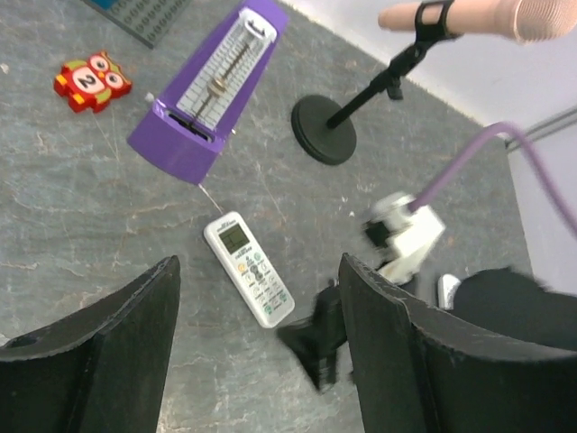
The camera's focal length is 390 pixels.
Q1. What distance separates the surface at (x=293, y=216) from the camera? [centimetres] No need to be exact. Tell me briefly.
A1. Estimated at 51 cm.

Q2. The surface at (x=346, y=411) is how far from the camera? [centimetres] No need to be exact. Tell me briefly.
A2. It's roughly 46 cm from the lens.

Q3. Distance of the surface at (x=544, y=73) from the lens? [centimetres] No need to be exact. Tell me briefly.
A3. I'd estimate 82 cm.

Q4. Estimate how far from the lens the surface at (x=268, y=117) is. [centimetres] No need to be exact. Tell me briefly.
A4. Close to 54 cm.

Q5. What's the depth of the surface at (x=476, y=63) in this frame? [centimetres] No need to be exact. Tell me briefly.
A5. 80 cm, roughly.

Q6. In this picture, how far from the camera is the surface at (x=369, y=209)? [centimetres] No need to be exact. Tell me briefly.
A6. I'd say 60 cm.

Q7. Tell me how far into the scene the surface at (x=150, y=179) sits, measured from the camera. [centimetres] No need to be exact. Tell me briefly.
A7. Roughly 41 cm.

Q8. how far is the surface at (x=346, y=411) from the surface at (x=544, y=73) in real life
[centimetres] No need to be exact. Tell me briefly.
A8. Best guess: 78 cm.

